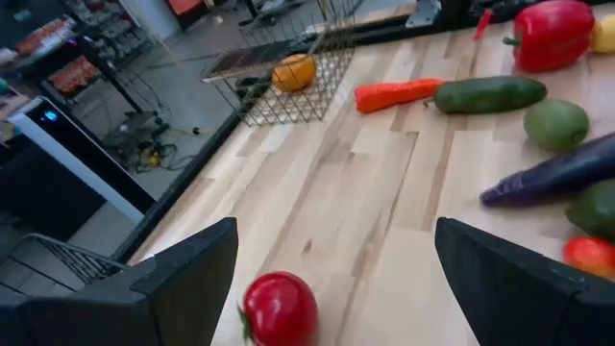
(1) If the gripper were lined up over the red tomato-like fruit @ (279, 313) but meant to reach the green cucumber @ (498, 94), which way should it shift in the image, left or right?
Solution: Right
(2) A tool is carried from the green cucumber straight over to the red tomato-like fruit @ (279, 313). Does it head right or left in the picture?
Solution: Left
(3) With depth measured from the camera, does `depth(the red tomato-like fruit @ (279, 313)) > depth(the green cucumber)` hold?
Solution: No
